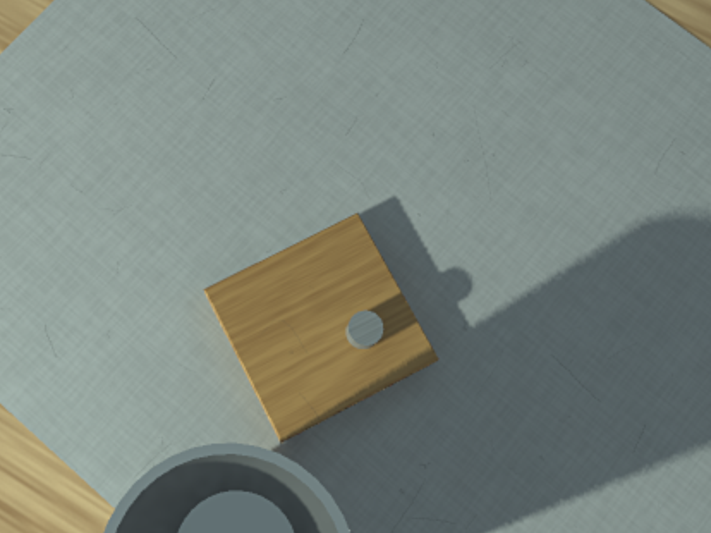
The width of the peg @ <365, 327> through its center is 0.012 meters.
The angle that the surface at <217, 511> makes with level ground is 0°.
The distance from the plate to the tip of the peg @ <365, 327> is 0.010 meters.
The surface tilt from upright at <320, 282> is 90°.
